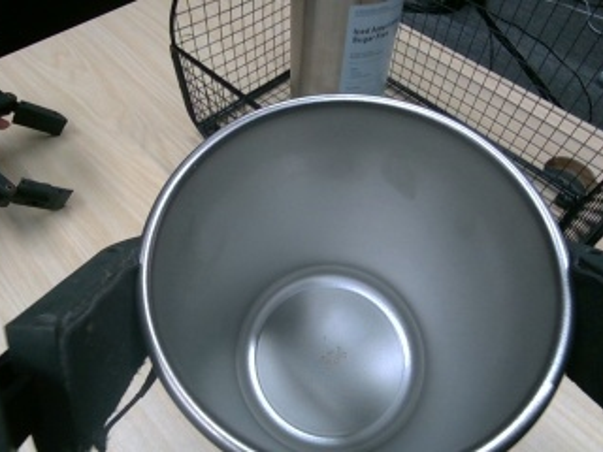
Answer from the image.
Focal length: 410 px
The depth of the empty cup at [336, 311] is 12.8 cm.
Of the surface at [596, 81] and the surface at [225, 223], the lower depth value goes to the surface at [225, 223].
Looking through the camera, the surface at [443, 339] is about 10.7 cm away.
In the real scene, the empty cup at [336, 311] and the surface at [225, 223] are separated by 4.7 cm, point to point.
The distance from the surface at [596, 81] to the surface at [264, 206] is 177.1 cm.
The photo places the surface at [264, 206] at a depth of 11.2 cm.
